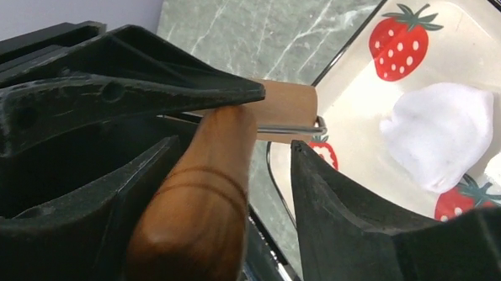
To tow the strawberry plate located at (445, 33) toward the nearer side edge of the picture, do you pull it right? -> yes
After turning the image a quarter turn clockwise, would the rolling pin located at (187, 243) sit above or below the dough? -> above
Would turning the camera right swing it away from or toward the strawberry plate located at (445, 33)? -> toward
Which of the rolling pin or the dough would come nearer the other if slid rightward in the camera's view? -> the rolling pin
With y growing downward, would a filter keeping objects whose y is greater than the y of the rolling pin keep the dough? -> no
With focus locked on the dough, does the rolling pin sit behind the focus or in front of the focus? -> in front of the focus
